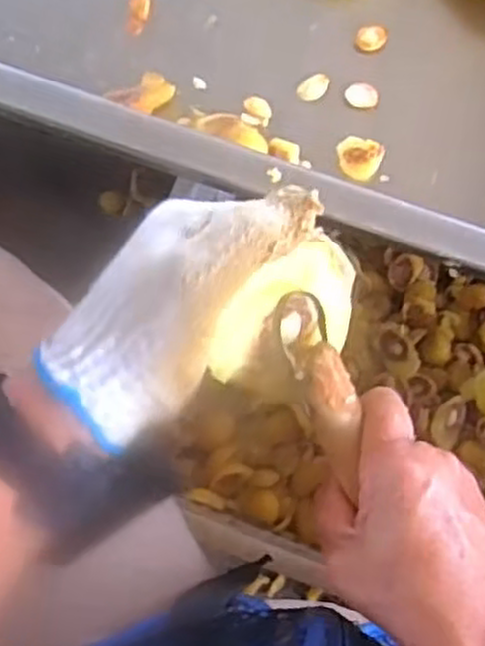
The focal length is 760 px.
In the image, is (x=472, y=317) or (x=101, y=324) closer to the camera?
(x=101, y=324)

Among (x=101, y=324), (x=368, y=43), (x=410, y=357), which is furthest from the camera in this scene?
(x=410, y=357)

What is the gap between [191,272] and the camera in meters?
0.273

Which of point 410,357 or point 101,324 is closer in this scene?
point 101,324

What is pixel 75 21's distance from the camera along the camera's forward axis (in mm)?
469

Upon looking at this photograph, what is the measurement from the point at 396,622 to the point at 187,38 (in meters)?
0.343

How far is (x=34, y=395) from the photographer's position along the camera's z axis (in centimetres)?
28.6

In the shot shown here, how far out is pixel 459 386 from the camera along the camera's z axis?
643 millimetres

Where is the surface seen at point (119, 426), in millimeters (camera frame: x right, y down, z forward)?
(-48, 41, 300)

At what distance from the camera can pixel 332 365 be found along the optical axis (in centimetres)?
30.0

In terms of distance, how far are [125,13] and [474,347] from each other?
15.18 inches

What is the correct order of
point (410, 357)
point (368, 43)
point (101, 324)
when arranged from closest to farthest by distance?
point (101, 324)
point (368, 43)
point (410, 357)

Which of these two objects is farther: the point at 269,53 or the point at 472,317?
the point at 472,317

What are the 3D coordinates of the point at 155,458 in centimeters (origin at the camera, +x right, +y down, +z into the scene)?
(-3.9, 6.1, 34.0)

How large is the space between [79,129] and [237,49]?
0.116 meters

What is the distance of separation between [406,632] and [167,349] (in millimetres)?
135

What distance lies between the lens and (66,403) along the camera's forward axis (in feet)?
0.937

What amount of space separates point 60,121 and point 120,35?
0.097 metres

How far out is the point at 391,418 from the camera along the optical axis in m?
0.297

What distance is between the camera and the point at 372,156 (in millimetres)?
437

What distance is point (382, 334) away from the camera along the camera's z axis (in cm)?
65.6

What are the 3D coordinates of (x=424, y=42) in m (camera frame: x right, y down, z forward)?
(0.108, -0.163, 0.463)

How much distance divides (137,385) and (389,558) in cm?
11.4
